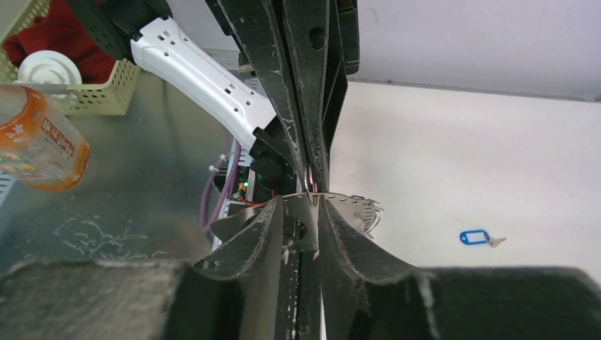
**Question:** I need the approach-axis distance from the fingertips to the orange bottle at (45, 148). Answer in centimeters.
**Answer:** 19.9 cm.

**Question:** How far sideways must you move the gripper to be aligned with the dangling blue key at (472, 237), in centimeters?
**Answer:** Roughly 27.5 cm right.

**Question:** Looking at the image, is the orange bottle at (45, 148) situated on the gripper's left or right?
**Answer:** Going by the photo, left.

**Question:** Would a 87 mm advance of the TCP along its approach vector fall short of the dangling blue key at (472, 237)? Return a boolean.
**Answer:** True

